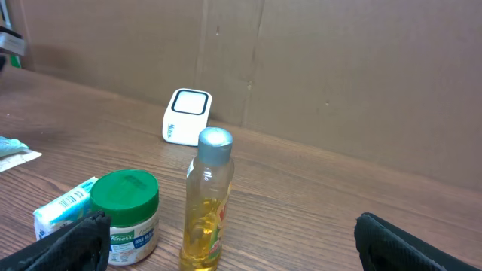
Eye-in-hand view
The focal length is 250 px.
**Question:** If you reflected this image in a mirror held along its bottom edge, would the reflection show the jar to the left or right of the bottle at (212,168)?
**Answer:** left

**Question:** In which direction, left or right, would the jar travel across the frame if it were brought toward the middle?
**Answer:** right

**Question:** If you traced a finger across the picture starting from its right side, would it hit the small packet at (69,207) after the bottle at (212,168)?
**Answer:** yes

